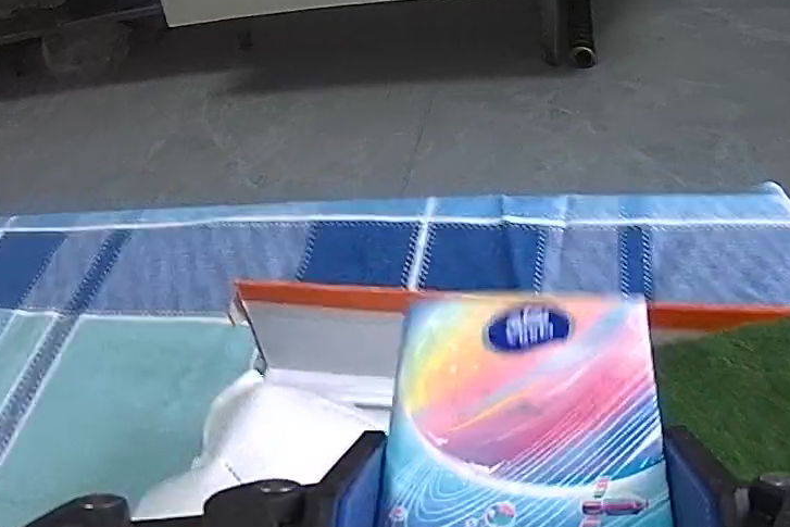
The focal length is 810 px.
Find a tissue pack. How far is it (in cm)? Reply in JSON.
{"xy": [526, 471], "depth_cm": 12.0}
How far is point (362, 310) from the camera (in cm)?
30.0
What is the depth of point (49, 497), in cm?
28.7
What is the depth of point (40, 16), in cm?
130.5
